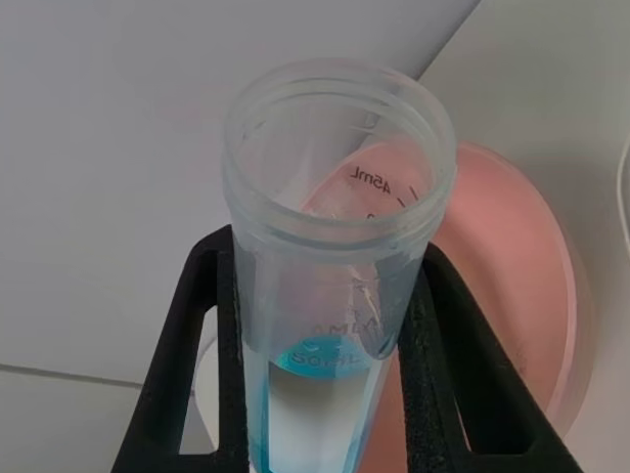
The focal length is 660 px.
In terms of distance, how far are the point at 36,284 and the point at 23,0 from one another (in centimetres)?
15.0

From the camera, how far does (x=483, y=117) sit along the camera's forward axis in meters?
0.35

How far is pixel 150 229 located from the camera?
1.172 feet

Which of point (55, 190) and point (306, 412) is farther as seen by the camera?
point (55, 190)

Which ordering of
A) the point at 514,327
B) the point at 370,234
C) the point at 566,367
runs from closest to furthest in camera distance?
1. the point at 370,234
2. the point at 566,367
3. the point at 514,327

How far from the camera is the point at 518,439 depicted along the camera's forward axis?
8.3 cm

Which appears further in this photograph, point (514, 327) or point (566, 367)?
point (514, 327)

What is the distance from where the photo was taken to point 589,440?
277 mm

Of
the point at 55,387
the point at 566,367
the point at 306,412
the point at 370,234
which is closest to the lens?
the point at 370,234

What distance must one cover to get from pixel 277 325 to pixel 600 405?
21.7 centimetres

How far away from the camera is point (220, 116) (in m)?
0.33

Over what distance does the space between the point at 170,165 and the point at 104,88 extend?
57 millimetres

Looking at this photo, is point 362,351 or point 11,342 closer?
point 362,351

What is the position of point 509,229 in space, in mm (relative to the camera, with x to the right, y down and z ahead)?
(75, -2, 263)

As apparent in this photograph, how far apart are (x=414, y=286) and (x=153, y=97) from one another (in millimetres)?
230

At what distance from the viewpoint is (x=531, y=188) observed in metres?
0.22

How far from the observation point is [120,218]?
34.2 centimetres

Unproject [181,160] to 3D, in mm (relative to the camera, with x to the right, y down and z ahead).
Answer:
(-69, -39, 340)

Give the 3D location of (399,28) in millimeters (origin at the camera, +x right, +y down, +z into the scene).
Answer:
(43, -108, 356)

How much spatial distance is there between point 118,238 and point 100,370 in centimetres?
10.6

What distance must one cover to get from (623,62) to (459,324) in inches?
9.85

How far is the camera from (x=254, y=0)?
30.4 cm

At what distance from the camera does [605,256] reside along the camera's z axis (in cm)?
29.2
